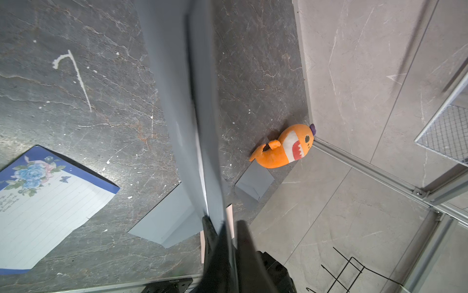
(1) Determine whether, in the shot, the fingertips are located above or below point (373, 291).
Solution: Above
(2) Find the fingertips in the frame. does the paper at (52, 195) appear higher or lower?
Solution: Higher
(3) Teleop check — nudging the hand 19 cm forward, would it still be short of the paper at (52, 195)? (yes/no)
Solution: No
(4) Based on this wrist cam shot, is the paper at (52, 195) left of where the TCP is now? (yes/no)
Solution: Yes
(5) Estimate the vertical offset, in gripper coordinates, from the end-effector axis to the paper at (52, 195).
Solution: Down: 8.2 cm
